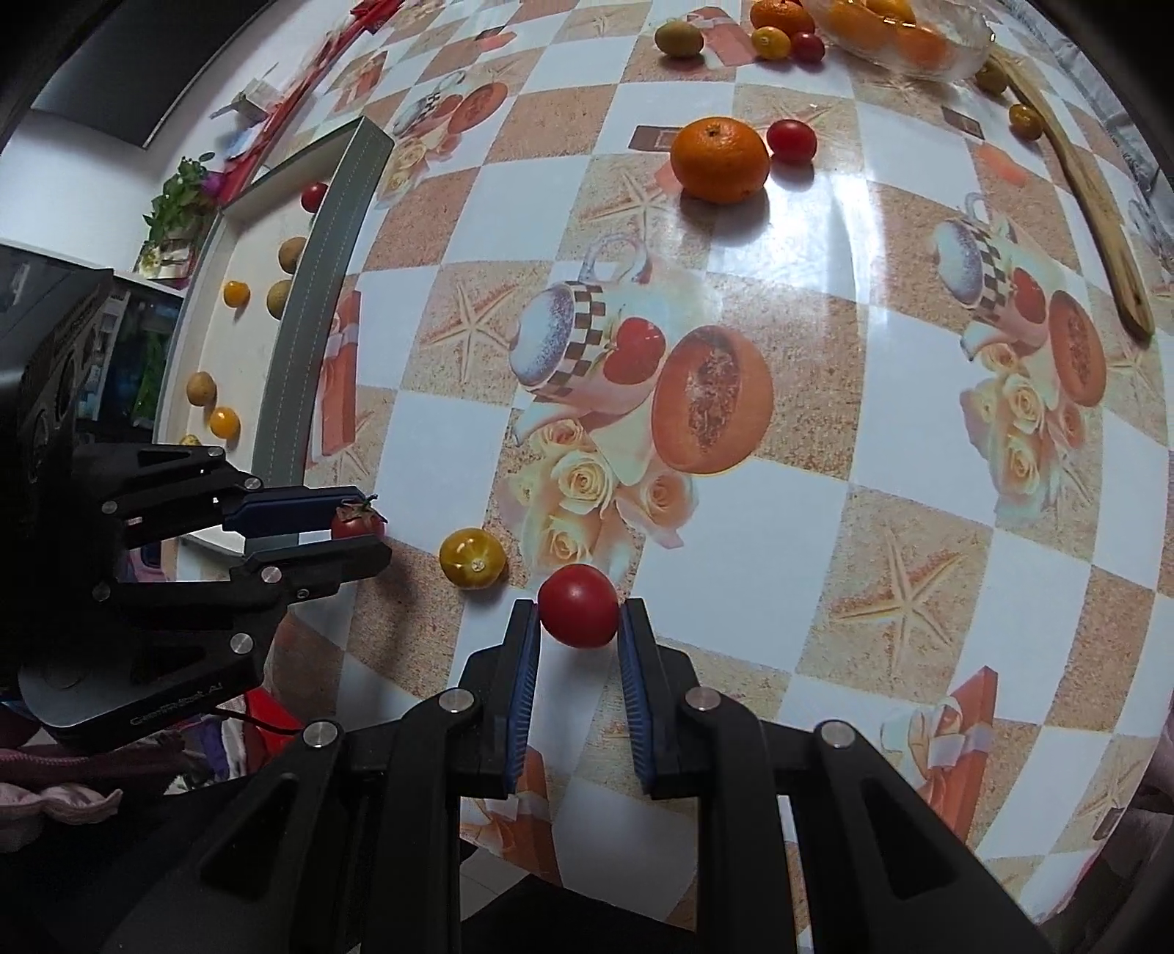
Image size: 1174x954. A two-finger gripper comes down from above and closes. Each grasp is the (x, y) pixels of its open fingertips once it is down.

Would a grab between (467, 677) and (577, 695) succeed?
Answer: No

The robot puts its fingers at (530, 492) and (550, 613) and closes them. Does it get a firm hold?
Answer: No

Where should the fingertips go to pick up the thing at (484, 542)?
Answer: [[476, 500], [489, 615]]

